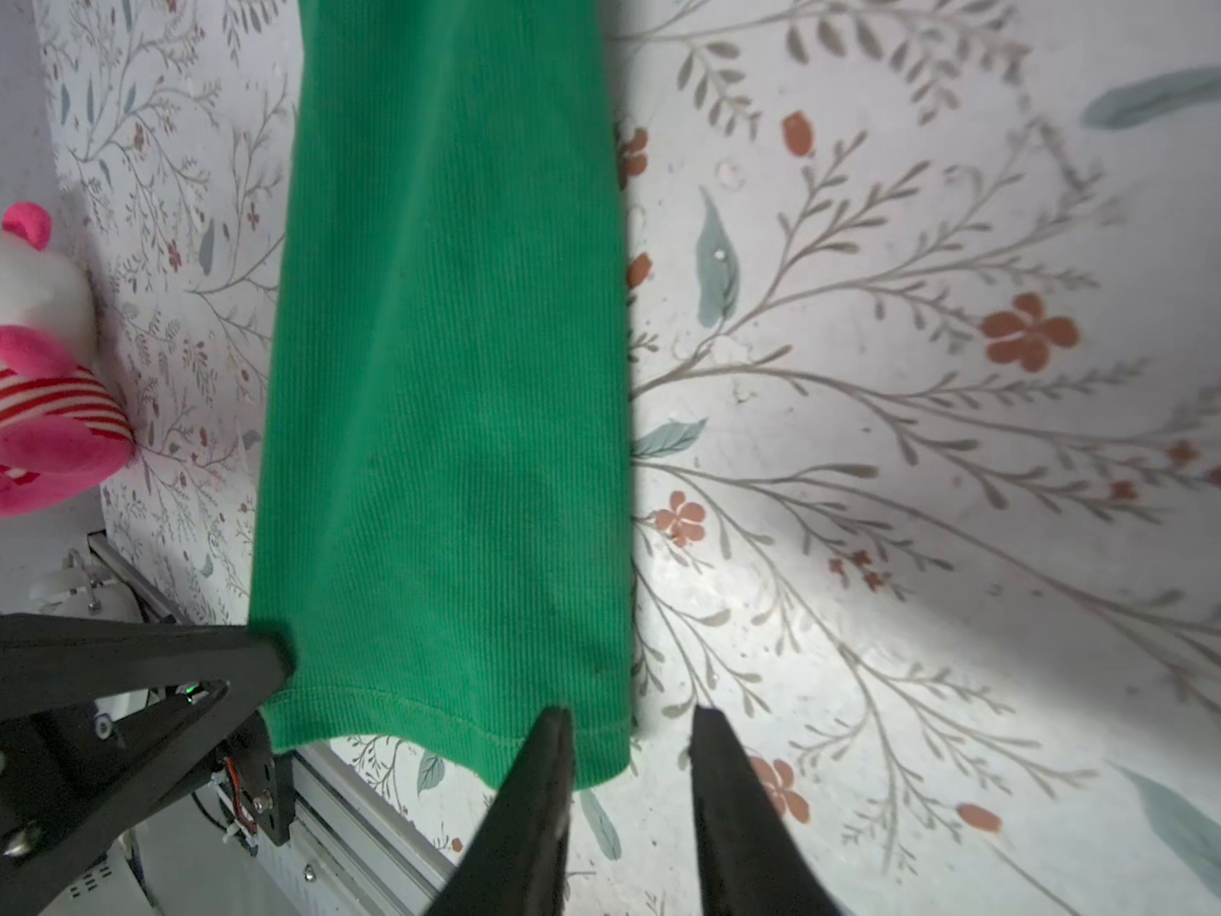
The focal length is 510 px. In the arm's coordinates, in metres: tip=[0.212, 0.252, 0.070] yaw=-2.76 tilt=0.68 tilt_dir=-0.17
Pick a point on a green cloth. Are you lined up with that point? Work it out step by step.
Green cloth: at (441, 580)
Spot straight below the gripper: (742, 619)
Offset right in the picture ≈ -0.083 m
Offset up in the picture ≈ 0.003 m
Picture right, in the arm's axes = (cos(yaw), sin(yaw)) = (cos(-2.76), sin(-2.76)) = (-0.928, -0.372)
Picture up, in the arm's axes = (-sin(yaw), cos(yaw)) = (0.372, -0.928)
Move = offset right * picture right + offset up * picture up = -0.083 * (-0.928, -0.372) + 0.003 * (0.372, -0.928) = (0.078, 0.028) m
New position = tip + move = (0.212, 0.252) + (0.078, 0.028) = (0.290, 0.280) m
Distance to move = sqrt(0.078^2 + 0.028^2) = 0.083 m
Lined up (within 0.02 m)? 0.083 >= 0.02, so no
